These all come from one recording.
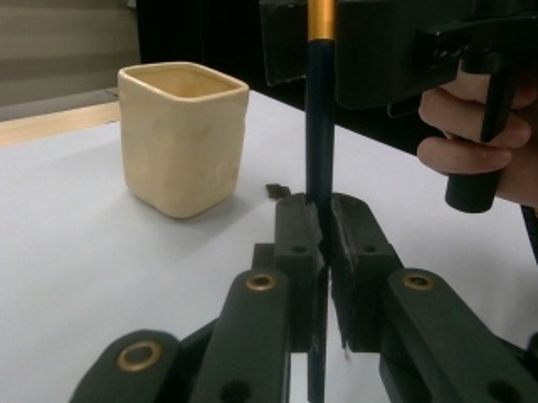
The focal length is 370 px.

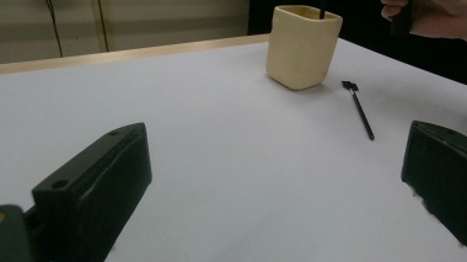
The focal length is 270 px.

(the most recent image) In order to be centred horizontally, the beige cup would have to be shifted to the left.
